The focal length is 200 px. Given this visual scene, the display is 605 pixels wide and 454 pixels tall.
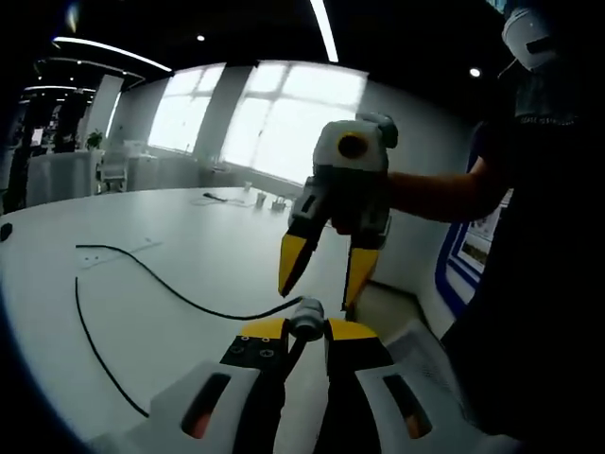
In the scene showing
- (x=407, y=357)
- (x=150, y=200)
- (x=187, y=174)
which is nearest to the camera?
(x=407, y=357)

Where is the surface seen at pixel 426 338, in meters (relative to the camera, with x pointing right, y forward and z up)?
(0.182, 0.228, -0.164)

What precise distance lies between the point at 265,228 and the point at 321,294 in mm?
538

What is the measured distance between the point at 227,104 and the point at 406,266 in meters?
3.638

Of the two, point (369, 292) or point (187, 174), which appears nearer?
point (187, 174)

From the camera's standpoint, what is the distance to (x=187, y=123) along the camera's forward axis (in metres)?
2.895

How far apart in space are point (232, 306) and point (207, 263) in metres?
0.186

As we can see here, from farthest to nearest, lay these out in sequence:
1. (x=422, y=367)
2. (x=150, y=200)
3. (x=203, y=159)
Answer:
(x=203, y=159), (x=150, y=200), (x=422, y=367)

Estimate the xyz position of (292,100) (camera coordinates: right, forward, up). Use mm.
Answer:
(-186, 2428, 1834)

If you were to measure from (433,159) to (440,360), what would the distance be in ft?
8.429

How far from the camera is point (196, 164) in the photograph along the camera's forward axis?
1734 mm

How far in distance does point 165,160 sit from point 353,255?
2003 mm

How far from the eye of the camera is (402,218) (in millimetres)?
2320

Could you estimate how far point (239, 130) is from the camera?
2.703m

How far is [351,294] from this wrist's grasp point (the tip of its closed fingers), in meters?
0.035

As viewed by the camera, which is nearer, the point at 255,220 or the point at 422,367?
the point at 422,367

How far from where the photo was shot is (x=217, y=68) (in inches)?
101.33

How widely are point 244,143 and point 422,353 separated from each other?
3.105 m

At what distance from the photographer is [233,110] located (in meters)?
2.596

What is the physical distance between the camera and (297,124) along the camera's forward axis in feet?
8.121

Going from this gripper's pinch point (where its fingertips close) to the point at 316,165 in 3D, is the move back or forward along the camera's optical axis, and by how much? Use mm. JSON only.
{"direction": "forward", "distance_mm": 83}

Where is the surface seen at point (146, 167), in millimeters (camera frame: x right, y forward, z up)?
(-2731, 2521, 1059)

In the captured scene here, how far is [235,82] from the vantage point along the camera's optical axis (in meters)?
2.510

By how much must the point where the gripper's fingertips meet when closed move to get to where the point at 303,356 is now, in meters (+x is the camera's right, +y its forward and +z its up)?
(-0.007, 0.207, -0.180)

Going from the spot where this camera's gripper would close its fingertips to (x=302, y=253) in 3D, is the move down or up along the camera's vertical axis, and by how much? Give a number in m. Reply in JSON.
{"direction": "up", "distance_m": 0.039}

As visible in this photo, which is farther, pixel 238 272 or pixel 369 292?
pixel 369 292

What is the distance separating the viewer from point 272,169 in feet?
8.809
